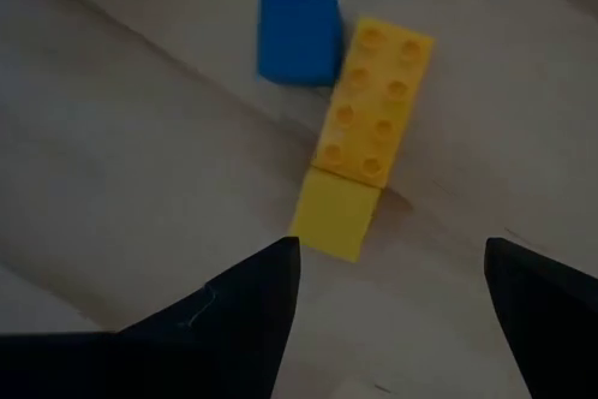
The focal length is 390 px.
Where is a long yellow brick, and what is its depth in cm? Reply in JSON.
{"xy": [374, 102], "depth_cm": 15.8}
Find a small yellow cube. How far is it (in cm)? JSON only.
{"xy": [336, 212], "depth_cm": 15.6}
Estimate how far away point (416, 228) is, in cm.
18.5
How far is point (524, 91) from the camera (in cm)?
17.3
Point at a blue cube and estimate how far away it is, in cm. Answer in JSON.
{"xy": [298, 55], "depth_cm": 14.8}
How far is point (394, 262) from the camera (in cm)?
18.7
